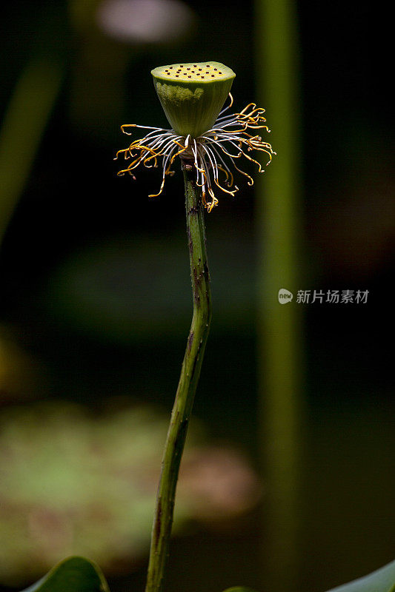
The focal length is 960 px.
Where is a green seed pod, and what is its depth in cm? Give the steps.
Position in the image: (193, 94)
Edges: (168, 119), (223, 64)
Apparent size = sqrt((223 - 168)**2 + (119 - 64)**2) = 78 px
True size ~ 4.1 cm
Distance = focal length * true size / apparent size = 960 * 4.1 / 78 = 50.5 cm
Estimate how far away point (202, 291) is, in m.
0.499
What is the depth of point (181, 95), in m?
0.501
